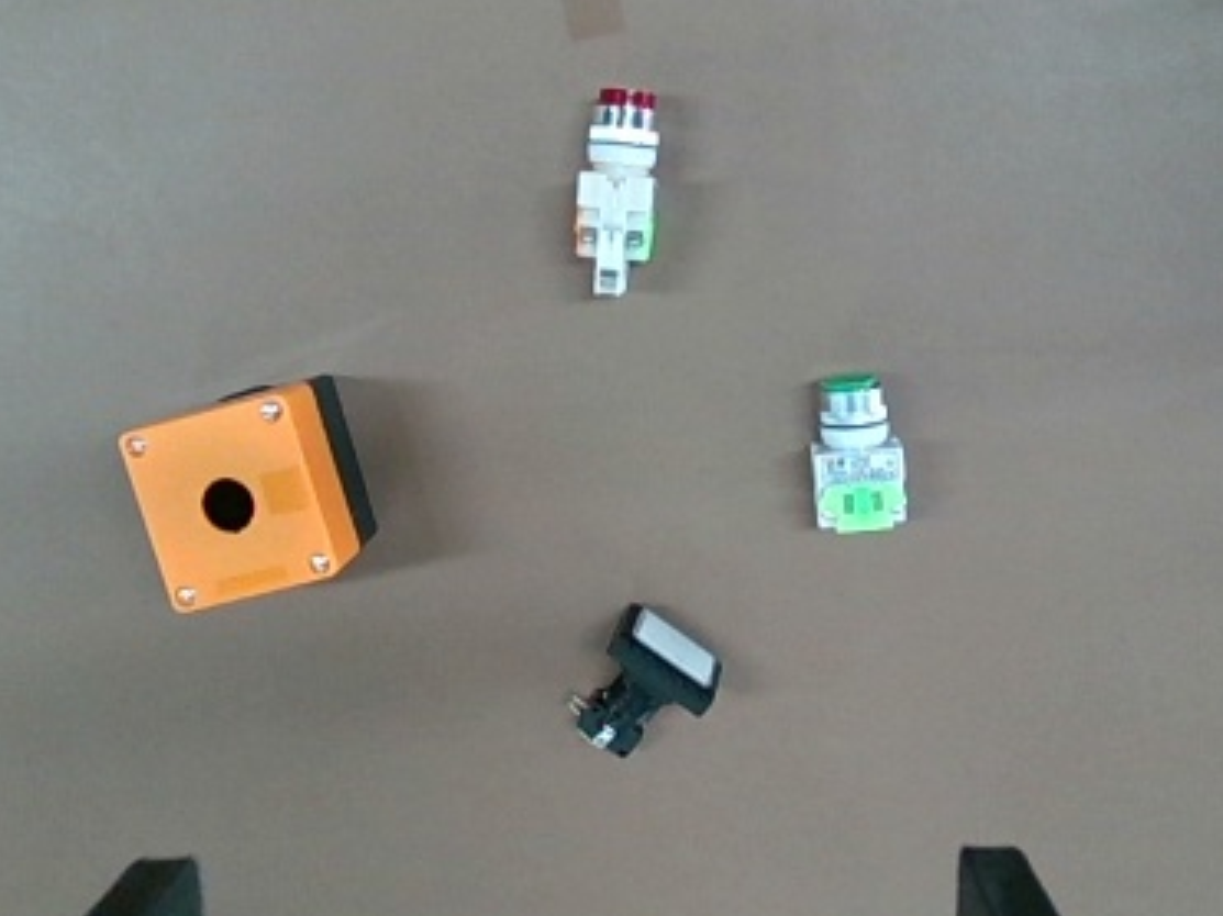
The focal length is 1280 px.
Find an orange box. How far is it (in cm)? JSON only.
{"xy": [245, 486], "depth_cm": 50.3}
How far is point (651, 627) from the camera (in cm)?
55.4
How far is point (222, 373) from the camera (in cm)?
56.2
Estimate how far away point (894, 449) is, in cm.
53.2
